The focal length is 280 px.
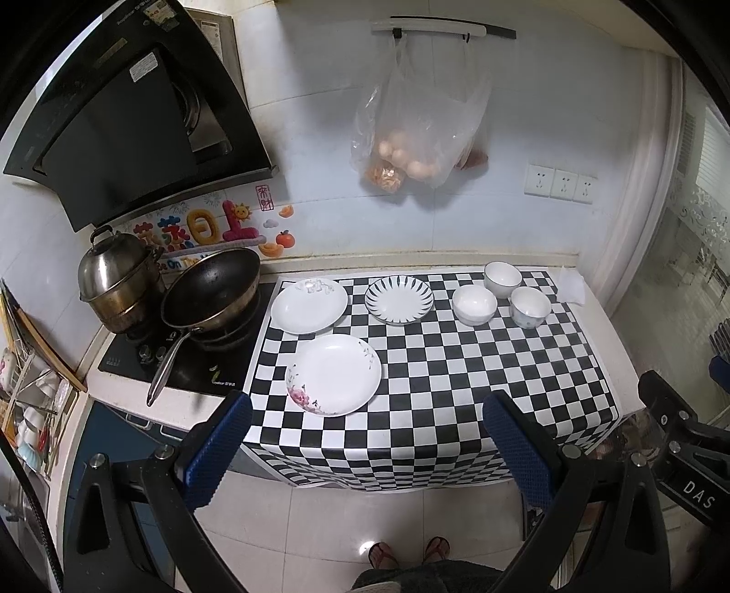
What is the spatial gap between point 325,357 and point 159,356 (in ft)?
1.580

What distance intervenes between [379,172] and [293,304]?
1.325 feet

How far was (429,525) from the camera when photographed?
2.737 feet

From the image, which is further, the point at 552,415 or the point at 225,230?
the point at 225,230

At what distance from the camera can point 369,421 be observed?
483 millimetres

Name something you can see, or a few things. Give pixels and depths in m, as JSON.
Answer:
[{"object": "desk", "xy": [593, 365], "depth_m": 0.487}, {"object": "grey-sprig plate", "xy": [309, 304], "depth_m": 0.724}, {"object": "rose plate", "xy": [333, 374], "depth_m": 0.562}]

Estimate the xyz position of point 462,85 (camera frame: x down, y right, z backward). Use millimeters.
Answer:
(-445, 193, -401)

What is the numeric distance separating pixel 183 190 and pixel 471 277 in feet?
2.721

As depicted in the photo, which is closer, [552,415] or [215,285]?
[552,415]

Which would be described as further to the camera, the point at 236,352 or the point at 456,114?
the point at 236,352

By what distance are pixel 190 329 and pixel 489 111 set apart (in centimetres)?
82.8

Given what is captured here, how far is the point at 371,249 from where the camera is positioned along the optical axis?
2.587 ft

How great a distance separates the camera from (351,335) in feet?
2.087

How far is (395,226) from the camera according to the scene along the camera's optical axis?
2.394ft

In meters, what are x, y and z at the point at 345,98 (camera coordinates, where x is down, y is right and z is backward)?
(-0.458, -0.046, -0.484)

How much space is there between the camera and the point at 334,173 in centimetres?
62.5

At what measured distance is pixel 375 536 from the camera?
2.707ft

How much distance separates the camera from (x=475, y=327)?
0.618m
